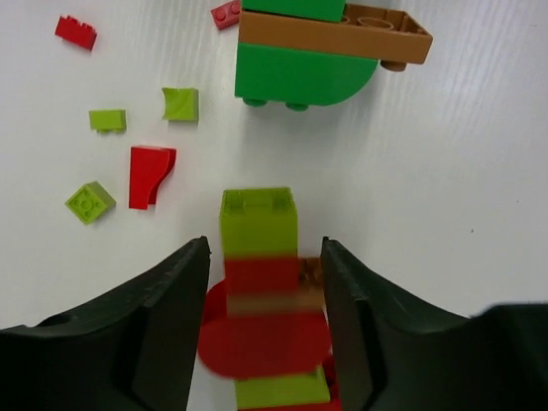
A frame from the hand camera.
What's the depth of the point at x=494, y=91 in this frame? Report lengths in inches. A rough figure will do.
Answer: ~8 in
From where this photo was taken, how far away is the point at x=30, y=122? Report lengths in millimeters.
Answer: ~206 mm
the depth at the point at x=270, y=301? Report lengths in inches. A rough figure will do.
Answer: ~7 in
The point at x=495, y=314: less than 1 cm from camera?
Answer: no
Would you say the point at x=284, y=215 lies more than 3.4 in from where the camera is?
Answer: yes
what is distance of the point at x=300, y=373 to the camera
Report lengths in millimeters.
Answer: ~193 mm
